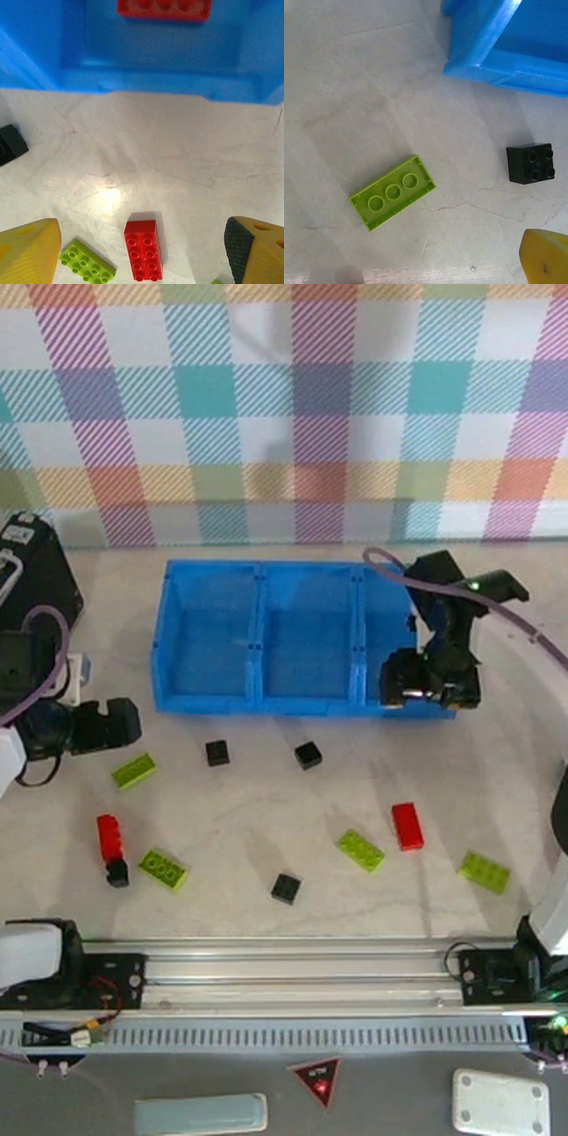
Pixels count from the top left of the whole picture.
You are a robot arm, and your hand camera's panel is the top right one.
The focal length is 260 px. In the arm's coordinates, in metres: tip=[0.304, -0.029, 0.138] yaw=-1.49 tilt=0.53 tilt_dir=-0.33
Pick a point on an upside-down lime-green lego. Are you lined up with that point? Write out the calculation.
Upside-down lime-green lego: at (393, 192)
Spot straight below the gripper: (358, 195)
Gap right in the image ≈ 0.026 m
Gap up in the image ≈ 0.002 m
Image right, in the arm's axes = (cos(yaw), sin(yaw)) = (cos(-1.49), sin(-1.49)) = (0.081, -0.997)
Image up, in the arm's axes = (-sin(yaw), cos(yaw)) = (0.997, 0.081)
Move = gap right × image right + gap up × image up = 0.026 × (0.081, -0.997) + 0.002 × (0.997, 0.081) = (0.004, -0.026) m
Goal = tip + move = (0.304, -0.029) + (0.004, -0.026) = (0.308, -0.055) m
Length of the move = √(0.004² + (-0.026)²) = 0.026 m
Lined up (within 0.02 m)? 0.026 ≥ 0.02, so no
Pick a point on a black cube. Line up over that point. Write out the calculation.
Black cube: at (530, 163)
Spot straight below the gripper: (358, 195)
Gap right in the image ≈ 0.144 m
Gap up in the image ≈ 0.022 m
Image right, in the arm's axes = (cos(yaw), sin(yaw)) = (cos(-1.49), sin(-1.49)) = (0.081, -0.997)
Image up, in the arm's axes = (-sin(yaw), cos(yaw)) = (0.997, 0.081)
Move = gap right × image right + gap up × image up = 0.144 × (0.081, -0.997) + 0.022 × (0.997, 0.081) = (0.034, -0.142) m
Goal = tip + move = (0.304, -0.029) + (0.034, -0.142) = (0.338, -0.171) m
Length of the move = √(0.034² + (-0.142)²) = 0.146 m
Lined up before the move (within 0.02 m)? 0.146 ≥ 0.02, so no
